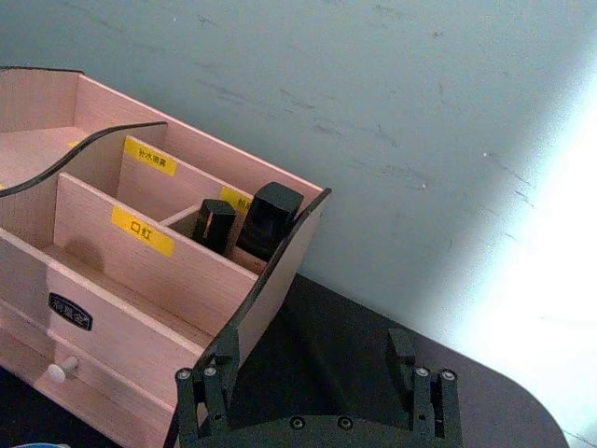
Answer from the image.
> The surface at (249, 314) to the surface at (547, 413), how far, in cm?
35.7
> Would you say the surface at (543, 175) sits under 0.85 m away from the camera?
yes
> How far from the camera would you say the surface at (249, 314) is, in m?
0.212
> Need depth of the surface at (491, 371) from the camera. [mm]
403
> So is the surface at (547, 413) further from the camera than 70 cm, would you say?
no
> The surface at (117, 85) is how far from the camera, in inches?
17.2
